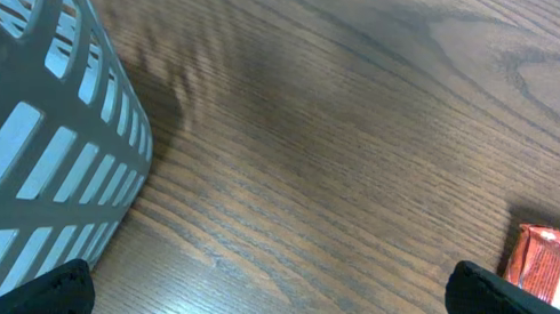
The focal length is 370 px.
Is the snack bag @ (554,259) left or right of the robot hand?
For the snack bag, it's right.
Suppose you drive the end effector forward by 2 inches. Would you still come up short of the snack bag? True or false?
True
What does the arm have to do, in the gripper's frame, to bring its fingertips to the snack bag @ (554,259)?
Move the gripper 7.5 inches to the right, 4.0 inches down and 4.6 inches forward.
